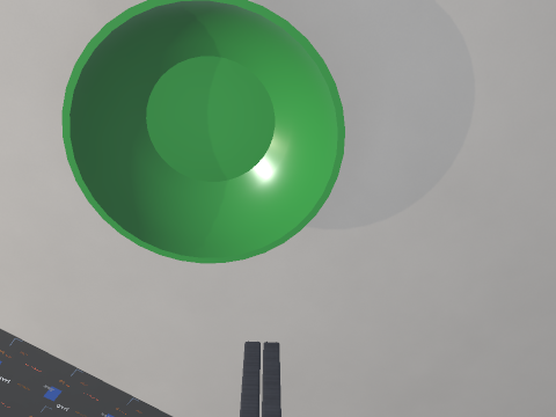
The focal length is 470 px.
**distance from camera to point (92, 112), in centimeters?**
19.3

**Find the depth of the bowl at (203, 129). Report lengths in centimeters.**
21.8

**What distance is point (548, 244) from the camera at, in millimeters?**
263

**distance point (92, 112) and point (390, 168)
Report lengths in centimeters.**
14.3

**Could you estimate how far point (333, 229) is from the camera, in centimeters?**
25.1

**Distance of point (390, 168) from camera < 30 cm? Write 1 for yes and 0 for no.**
1

